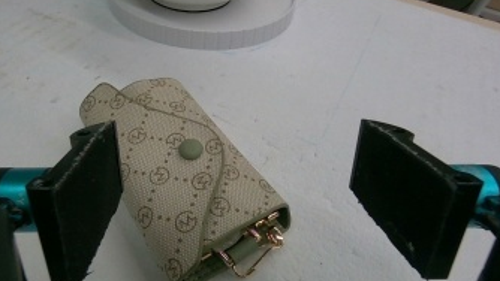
(1) What's the end-to-end length of the beige patterned key pouch near (210,212) in m?
Solution: 0.109 m
(2) Determine the physical width of the beige patterned key pouch near (210,212). [m]
Solution: 0.053 m
